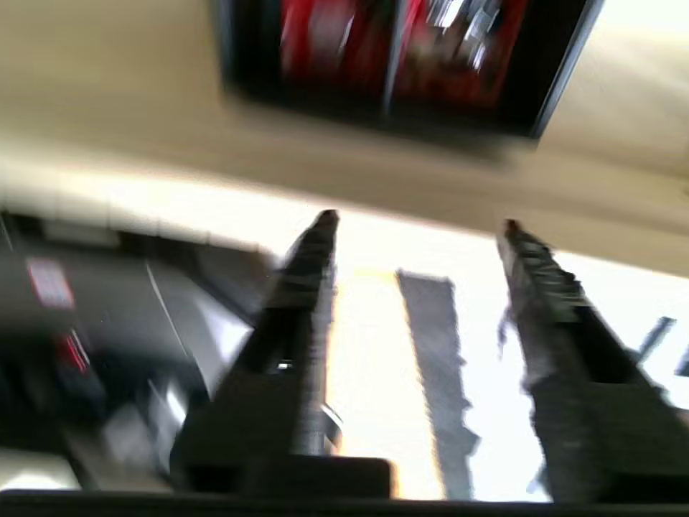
What is the distance between the camera and the surface at <80, 286>? In inches, please. Answer: 17.6 inches
Give me the depth of the surface at <364, 52>. In inches, please. Answer: 10.3 inches
Range to the box at pixel <413, 50>? In inches, please. Answer: 10.4 inches
What is the Euclidean distance between the box at pixel <413, 50> and the surface at <468, 117>? In inches, please. Answer: 2.0 inches
